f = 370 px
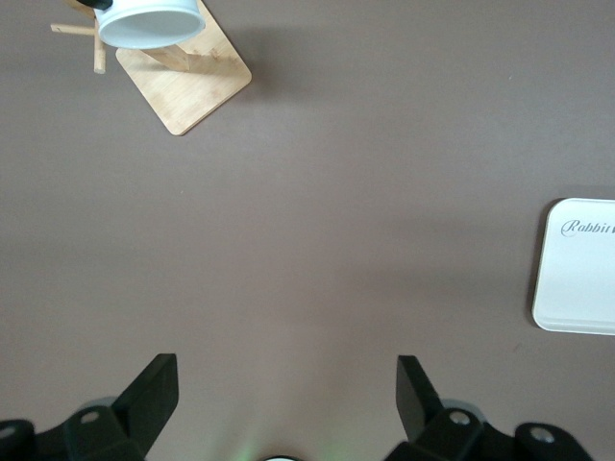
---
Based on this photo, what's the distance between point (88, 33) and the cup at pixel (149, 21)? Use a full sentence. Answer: The cup at pixel (149, 21) lies at a distance from point (88, 33) of about 164 mm.
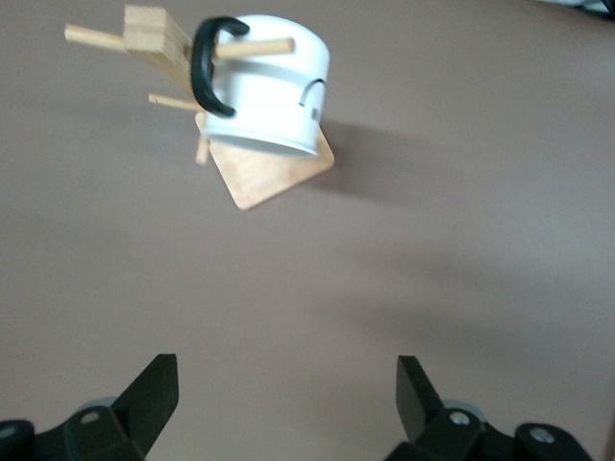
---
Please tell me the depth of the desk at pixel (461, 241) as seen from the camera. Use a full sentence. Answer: Looking through the camera, the desk at pixel (461, 241) is about 539 mm away.
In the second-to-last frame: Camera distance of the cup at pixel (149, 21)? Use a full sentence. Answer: In camera coordinates, the cup at pixel (149, 21) has a depth of 327 mm.
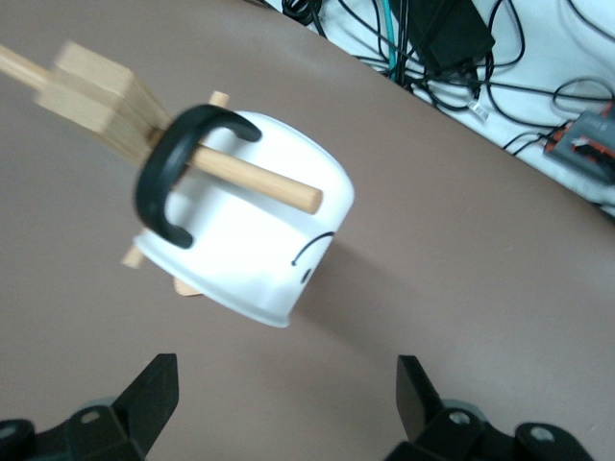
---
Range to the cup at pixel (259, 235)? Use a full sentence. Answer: The range from the camera to the cup at pixel (259, 235) is 167 mm.
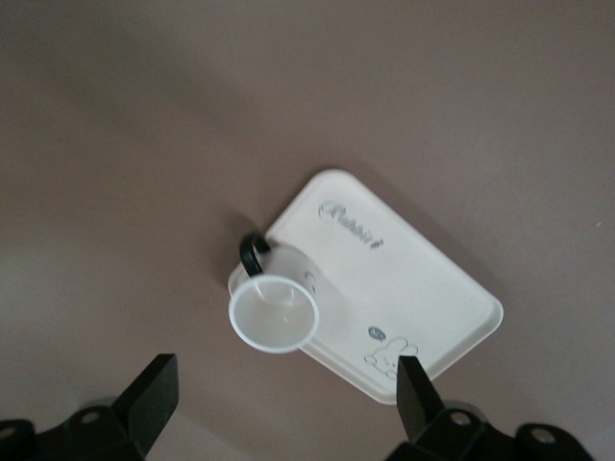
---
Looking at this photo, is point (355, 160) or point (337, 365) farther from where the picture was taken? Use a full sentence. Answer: Of point (355, 160) and point (337, 365), the one sitting further away is point (337, 365).
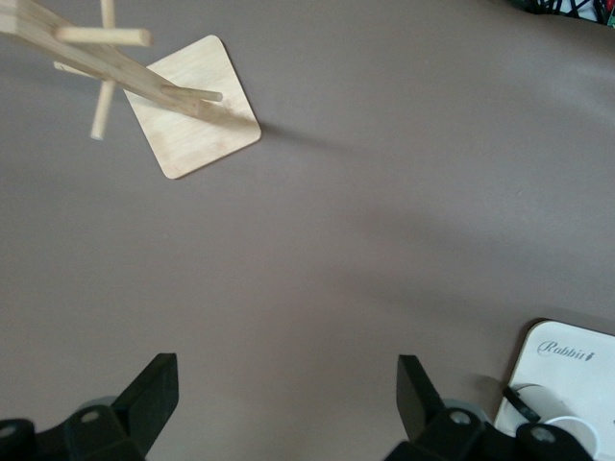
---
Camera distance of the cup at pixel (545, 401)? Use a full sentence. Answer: Relative to the camera, the cup at pixel (545, 401) sits at a depth of 560 mm.
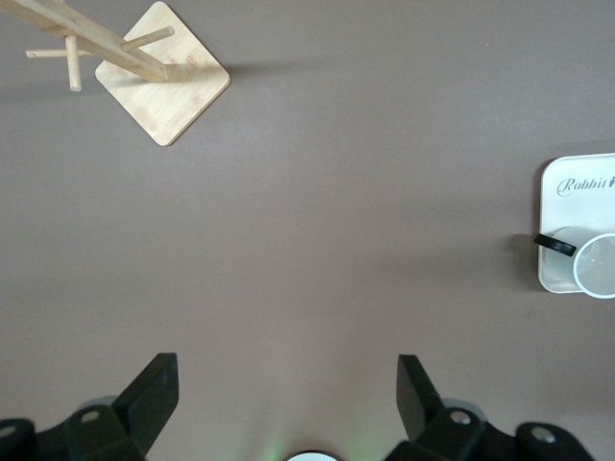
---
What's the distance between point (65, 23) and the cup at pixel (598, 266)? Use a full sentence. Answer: The cup at pixel (598, 266) lies at a distance from point (65, 23) of about 763 mm.
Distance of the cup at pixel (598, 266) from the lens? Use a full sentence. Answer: The distance from the camera to the cup at pixel (598, 266) is 576 mm.
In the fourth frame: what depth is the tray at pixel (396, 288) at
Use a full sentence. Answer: The depth at the tray at pixel (396, 288) is 471 mm.
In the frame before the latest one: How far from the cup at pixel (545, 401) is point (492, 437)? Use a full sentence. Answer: A string stretched from point (492, 437) to the cup at pixel (545, 401) would measure 583 mm.
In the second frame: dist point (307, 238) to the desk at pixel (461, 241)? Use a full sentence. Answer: Going straight from point (307, 238) to the desk at pixel (461, 241) covers 225 mm.
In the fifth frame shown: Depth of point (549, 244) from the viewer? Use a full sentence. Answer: Measured from the camera, point (549, 244) is 569 mm away.
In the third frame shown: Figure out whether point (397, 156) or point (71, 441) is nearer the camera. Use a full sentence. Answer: Of point (71, 441) and point (397, 156), nearest the camera position is point (71, 441).
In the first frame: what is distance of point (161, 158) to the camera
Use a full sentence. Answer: The distance between the camera and point (161, 158) comes out to 615 mm.
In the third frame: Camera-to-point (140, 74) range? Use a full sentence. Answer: Judging by eye, point (140, 74) is 478 mm from the camera.
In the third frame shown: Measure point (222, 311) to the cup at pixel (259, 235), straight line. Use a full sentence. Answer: The vector from point (222, 311) to the cup at pixel (259, 235) has a length of 311 mm.
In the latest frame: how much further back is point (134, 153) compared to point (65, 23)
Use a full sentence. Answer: Point (134, 153) sits deeper in the scene than point (65, 23), by 263 mm.
